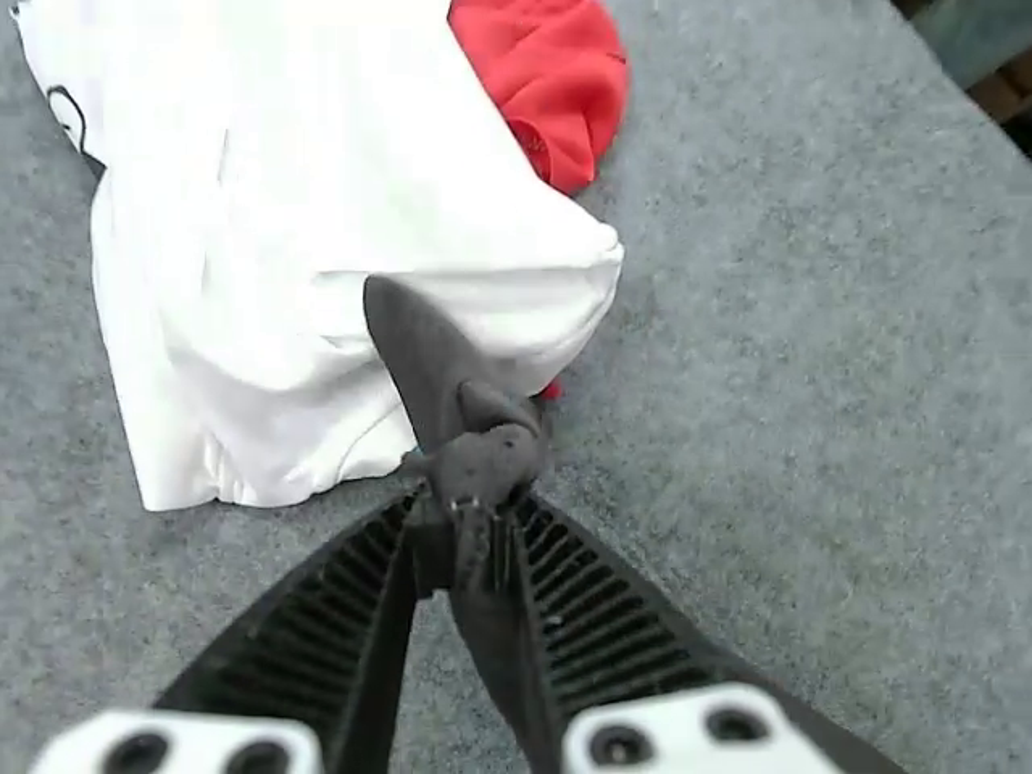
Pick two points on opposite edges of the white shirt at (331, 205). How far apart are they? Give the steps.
Actual size ≈ 16.6 cm
Endpoints: (92, 269), (524, 154)
Size in the image = √((524 - 92)² + (269 - 154)²) = 447 px
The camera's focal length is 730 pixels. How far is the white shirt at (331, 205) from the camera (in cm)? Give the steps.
Distance = focal length · actual size / size in the image = 730 · 16.6 / 447 = 27.1 cm
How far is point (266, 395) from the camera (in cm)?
25.7
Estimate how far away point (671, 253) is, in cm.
33.9
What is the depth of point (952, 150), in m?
0.372
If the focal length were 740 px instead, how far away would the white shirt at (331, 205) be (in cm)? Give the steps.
Distance = focal length · actual size / size in the image = 740 · 16.6 / 447 = 27.5 cm
